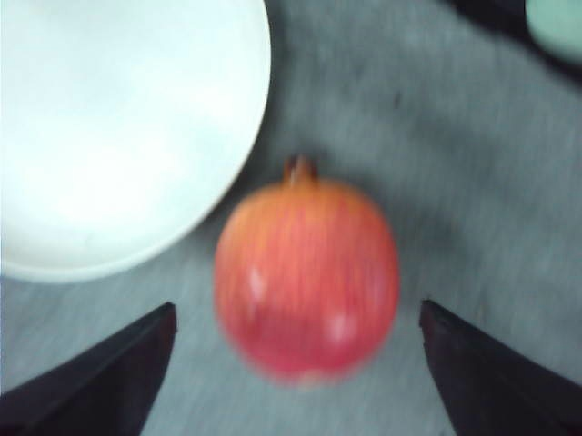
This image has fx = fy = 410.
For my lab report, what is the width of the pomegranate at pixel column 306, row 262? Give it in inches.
Close to 2.9 inches.

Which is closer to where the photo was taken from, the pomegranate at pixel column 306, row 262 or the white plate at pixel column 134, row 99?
That's the pomegranate.

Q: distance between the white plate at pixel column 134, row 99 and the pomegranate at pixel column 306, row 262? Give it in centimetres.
That's roughly 14.6 centimetres.

